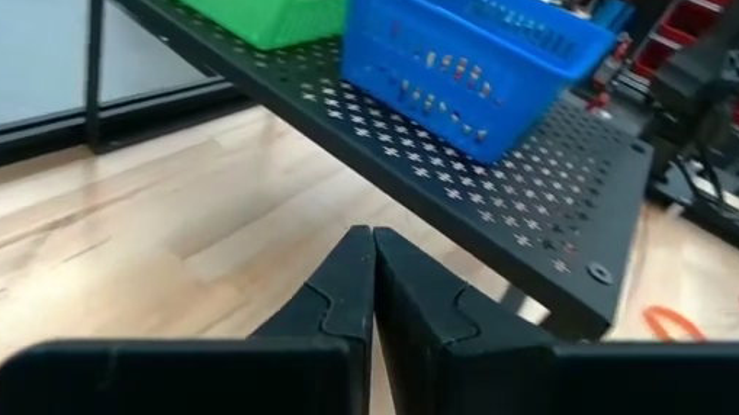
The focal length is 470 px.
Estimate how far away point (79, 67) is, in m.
1.931
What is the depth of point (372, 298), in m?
0.072
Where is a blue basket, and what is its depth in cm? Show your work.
Position in the image: (466, 54)
Edge pixels: (349, 5), (553, 100)
Span in pixels = √((553 − 349)² + (100 − 5)²) = 225 px
Physical span ≈ 9.9 cm
Distance = focal length × physical span / span in pixels = 470 × 9.9 / 225 = 20.7 cm
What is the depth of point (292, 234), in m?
0.344
